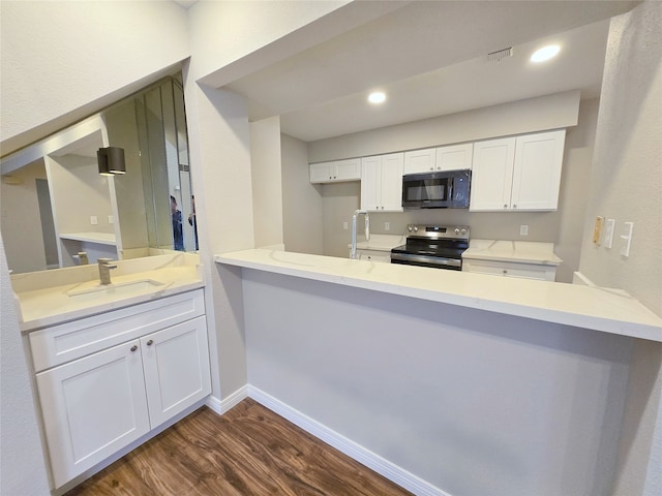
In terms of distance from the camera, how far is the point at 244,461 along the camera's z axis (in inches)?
59.9

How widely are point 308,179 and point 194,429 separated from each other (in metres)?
3.54

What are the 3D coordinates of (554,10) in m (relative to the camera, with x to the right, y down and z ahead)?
(0.86, -0.91, 1.02)

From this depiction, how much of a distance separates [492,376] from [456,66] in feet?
7.35

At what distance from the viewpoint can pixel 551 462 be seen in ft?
3.26

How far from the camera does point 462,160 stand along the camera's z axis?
3096 mm

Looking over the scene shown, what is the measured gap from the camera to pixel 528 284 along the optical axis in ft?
3.33

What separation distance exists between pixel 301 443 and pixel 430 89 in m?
3.03

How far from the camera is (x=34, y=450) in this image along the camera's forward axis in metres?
1.08

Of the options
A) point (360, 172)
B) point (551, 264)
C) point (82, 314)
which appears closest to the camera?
point (82, 314)

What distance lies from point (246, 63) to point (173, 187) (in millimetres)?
1251

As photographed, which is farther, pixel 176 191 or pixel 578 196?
pixel 578 196

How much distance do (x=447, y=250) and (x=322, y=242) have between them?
2160mm

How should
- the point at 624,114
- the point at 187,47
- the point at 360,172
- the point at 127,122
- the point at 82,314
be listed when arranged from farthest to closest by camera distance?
the point at 360,172 → the point at 127,122 → the point at 187,47 → the point at 82,314 → the point at 624,114

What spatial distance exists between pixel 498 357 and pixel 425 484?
2.59ft

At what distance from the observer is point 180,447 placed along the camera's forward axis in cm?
160

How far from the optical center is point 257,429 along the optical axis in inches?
68.2

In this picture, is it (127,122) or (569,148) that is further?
(569,148)

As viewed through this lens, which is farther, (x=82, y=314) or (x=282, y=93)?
(x=282, y=93)

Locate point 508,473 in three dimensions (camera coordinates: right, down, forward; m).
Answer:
(0.72, 0.92, 1.08)

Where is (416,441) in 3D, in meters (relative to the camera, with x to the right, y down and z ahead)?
(0.42, 0.95, 1.30)

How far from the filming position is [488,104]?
285 cm

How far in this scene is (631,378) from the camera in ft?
2.72
